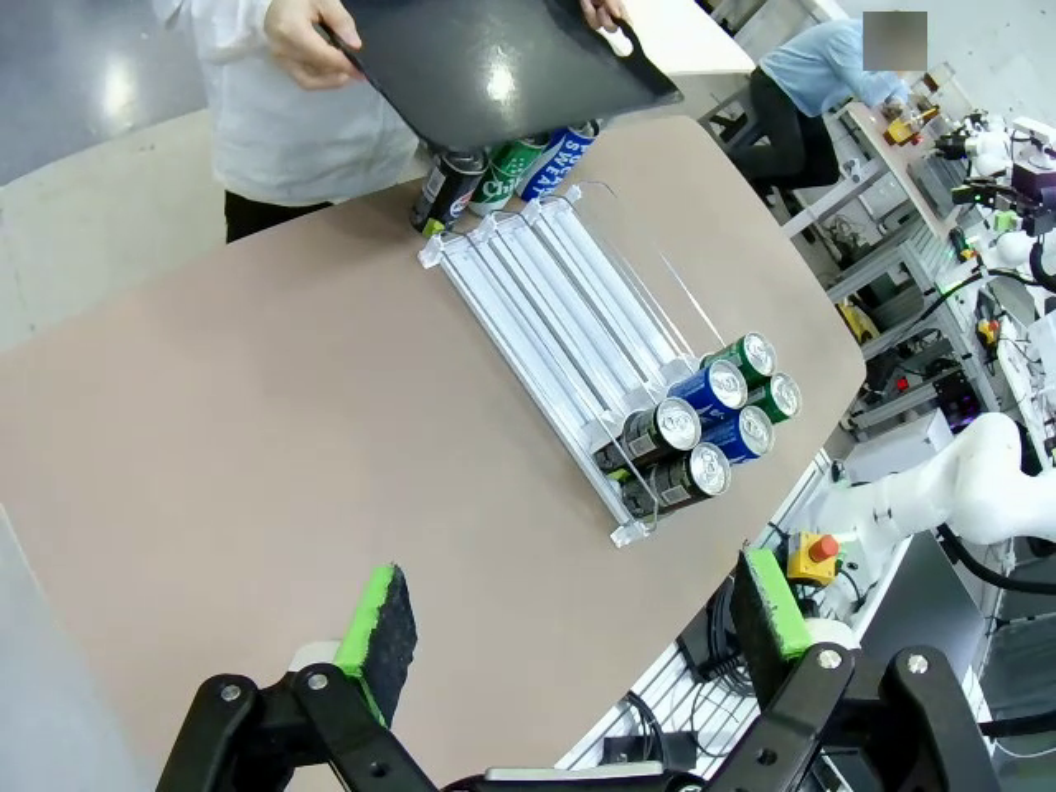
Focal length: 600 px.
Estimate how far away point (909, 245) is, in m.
1.827
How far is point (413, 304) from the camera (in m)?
0.602
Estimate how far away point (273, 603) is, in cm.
44.4
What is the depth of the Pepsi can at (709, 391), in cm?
60.0
